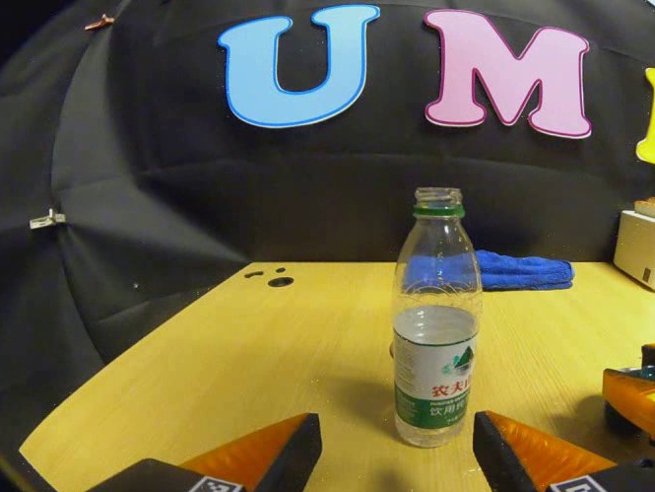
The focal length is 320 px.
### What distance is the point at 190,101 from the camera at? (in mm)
Around 581 mm

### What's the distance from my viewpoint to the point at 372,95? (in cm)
Around 52.3 cm

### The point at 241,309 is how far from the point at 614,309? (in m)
Around 0.656 m

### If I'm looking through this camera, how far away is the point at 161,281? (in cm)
Around 69.2 cm

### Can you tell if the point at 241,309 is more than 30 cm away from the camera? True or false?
True

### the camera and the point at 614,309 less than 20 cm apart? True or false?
False

